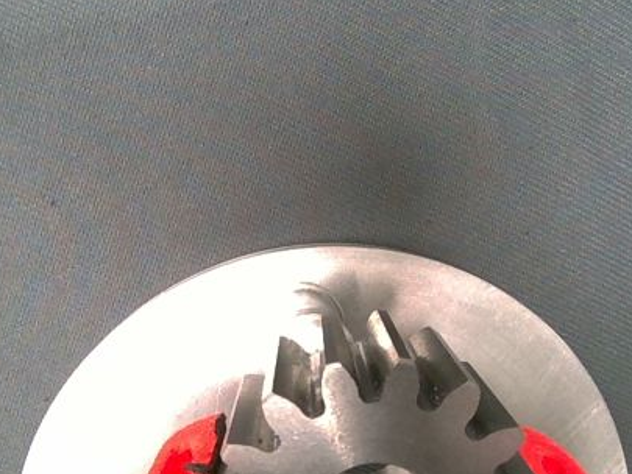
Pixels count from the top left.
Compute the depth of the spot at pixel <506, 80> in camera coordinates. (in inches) The camera is 5.4 inches from the spot at pixel <506, 80>.
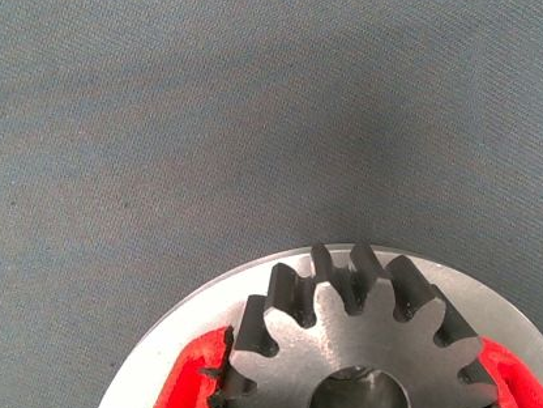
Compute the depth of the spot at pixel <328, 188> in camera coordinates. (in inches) The camera is 5.3 inches from the spot at pixel <328, 188>.
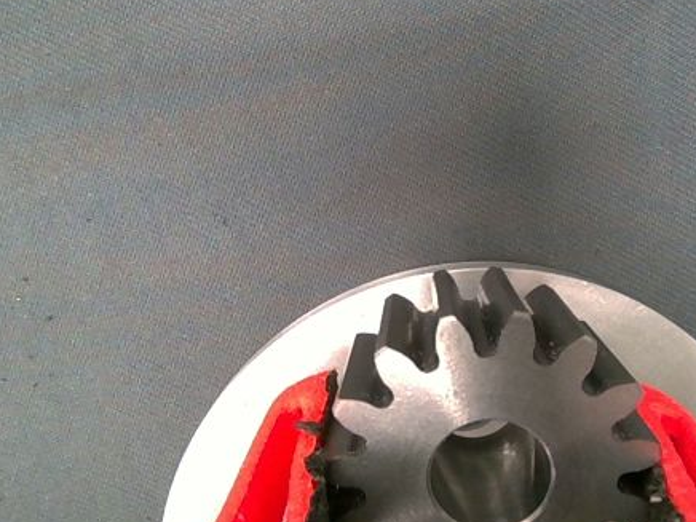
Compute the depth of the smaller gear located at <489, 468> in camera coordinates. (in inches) The camera is 3.3 inches from the smaller gear located at <489, 468>.
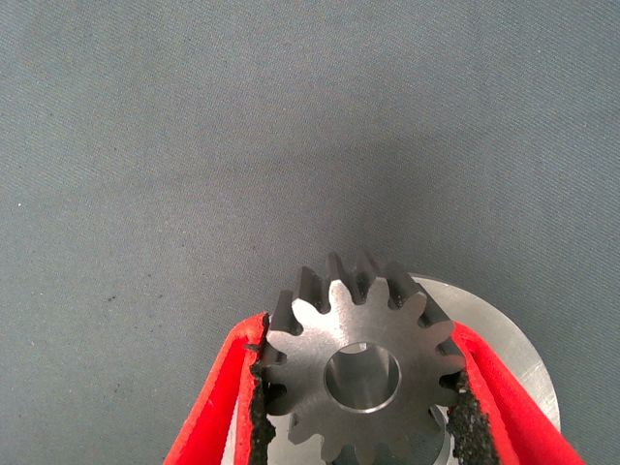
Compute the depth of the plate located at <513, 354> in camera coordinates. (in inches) The camera is 6.1 inches from the plate located at <513, 354>.
